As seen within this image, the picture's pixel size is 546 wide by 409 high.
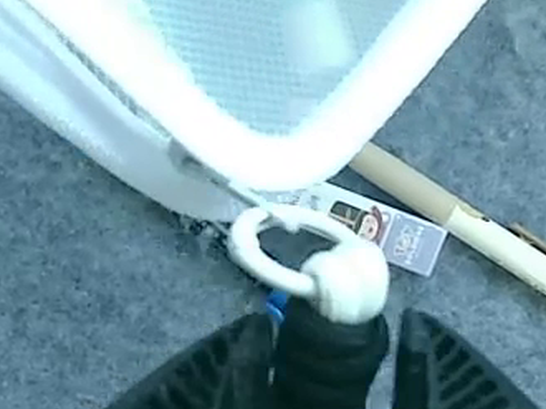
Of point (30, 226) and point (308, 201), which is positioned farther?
point (30, 226)

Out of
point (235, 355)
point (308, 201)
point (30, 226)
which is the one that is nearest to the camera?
point (235, 355)

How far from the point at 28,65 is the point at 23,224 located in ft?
0.36

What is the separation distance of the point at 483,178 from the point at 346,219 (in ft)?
0.16

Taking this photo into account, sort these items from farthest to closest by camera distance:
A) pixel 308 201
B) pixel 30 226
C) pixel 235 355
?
1. pixel 30 226
2. pixel 308 201
3. pixel 235 355

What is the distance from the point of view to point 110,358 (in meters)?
0.25

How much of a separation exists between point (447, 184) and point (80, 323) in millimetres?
129

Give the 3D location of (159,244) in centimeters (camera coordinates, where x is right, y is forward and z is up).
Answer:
(-3.7, 24.9, -1.3)

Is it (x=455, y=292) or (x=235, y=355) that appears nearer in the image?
(x=235, y=355)

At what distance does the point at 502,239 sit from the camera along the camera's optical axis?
23.1 centimetres

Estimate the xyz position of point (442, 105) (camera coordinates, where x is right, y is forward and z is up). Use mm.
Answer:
(56, 241, 33)

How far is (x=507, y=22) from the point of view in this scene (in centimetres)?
23.9

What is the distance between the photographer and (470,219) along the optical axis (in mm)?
231

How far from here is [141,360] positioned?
0.25 meters

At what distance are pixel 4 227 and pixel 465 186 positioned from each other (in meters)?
0.15

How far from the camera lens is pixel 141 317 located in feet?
0.82

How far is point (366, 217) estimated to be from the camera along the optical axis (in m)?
0.23

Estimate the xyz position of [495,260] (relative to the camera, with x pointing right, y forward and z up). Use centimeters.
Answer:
(7.1, 23.3, -1.8)

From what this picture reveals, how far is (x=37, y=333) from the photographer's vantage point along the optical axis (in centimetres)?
25.3

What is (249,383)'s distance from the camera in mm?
115

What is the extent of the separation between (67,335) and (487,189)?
146 mm

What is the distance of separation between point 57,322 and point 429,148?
13.5 centimetres
